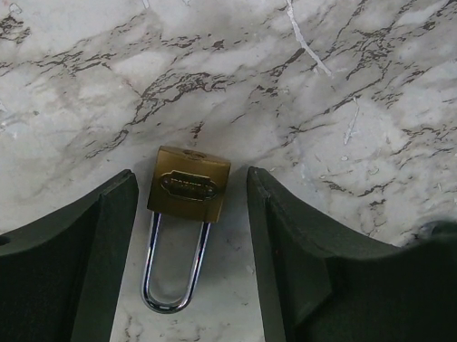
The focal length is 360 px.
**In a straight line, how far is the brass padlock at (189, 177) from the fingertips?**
8 millimeters

